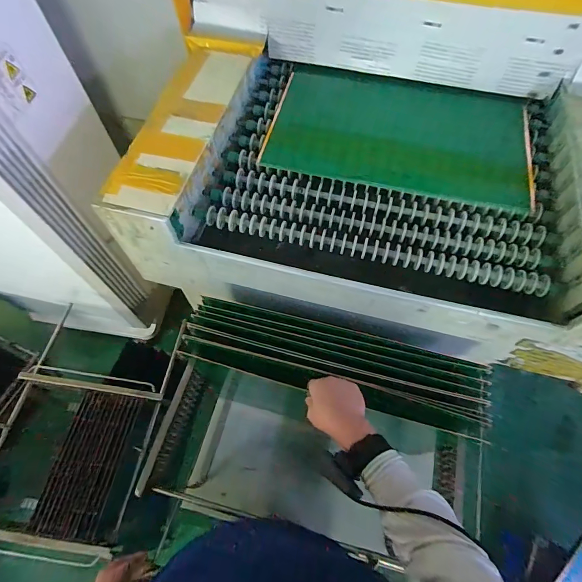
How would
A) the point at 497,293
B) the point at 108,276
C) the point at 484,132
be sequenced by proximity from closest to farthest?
1. the point at 497,293
2. the point at 484,132
3. the point at 108,276

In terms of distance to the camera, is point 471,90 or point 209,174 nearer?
point 209,174

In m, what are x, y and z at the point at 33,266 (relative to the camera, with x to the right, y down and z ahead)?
(-0.935, -0.088, 1.308)

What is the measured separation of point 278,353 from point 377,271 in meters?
0.287

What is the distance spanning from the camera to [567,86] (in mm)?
853

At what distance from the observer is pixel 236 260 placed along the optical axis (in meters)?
0.717

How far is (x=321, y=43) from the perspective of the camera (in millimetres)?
873

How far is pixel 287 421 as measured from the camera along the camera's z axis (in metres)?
0.956

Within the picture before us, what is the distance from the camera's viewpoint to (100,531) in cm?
87.5

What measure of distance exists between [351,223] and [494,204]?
1.009 feet

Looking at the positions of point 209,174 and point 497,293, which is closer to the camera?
point 497,293

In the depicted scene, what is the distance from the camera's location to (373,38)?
84.8 cm

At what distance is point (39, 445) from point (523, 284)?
5.389ft

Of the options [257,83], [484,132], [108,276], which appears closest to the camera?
[484,132]

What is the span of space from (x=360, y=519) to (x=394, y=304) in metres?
0.518

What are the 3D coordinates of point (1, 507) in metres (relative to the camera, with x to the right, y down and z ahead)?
(-1.009, 0.757, 1.259)

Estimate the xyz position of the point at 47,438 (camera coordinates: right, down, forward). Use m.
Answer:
(-0.925, 0.560, 1.371)

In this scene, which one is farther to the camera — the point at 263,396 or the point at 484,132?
the point at 263,396

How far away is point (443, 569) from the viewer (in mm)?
380

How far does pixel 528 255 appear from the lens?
0.687 metres

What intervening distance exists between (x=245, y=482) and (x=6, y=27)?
3.688 feet

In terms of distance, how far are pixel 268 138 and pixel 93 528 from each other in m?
1.021

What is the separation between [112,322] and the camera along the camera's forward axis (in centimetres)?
150.7
